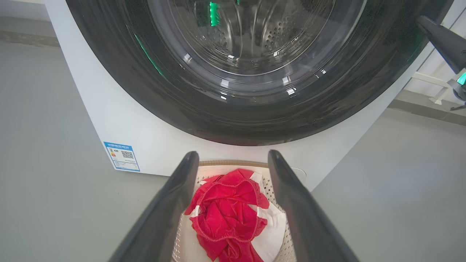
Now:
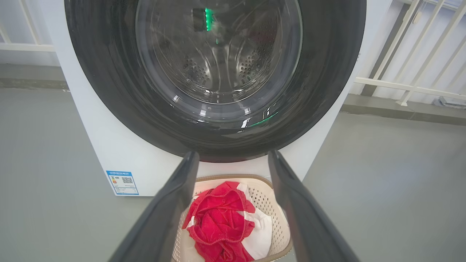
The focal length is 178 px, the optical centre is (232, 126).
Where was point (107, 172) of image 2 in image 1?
[105, 144]
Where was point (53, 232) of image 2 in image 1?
[45, 202]
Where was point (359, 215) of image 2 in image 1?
[381, 220]
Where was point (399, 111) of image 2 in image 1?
[432, 109]
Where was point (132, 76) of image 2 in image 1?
[133, 24]
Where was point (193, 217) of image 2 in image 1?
[197, 206]
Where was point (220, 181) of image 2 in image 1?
[232, 167]
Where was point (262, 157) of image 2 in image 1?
[286, 144]
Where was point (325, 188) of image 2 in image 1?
[345, 186]
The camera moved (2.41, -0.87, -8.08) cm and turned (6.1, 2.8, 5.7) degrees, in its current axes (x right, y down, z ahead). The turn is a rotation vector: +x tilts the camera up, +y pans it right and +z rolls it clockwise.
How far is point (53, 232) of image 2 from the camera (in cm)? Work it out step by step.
Match in image 1: (45, 202)
Lens distortion: too large to triangulate
Estimated depth ≈ 45.8 cm
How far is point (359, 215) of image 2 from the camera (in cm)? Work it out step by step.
Match in image 1: (381, 220)
Lens distortion: too large to triangulate
Estimated depth ≈ 59.5 cm
